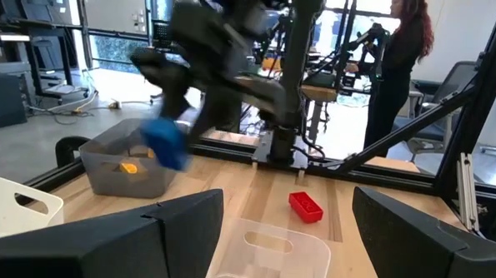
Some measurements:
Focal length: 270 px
Query: For the fingers to point straight at the white bin at (16, 220), how much horizontal and vertical travel is needed?
Result: left: 12.8 inches, down: 5.6 inches
Query: Which way is the red block at (308, 210) from the hand, and how far along each of the hand's axes?
Result: right: 2.7 inches, down: 7.9 inches, forward: 12.1 inches
Query: Could you estimate how far the white bin at (16, 220) is from the camera?
Result: ~13.4 inches
